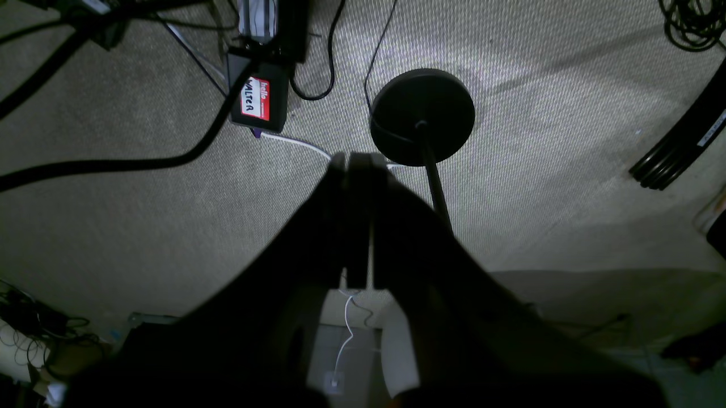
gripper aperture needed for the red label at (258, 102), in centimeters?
~4.9 centimeters.
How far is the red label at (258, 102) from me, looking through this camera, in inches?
~21.0 inches.
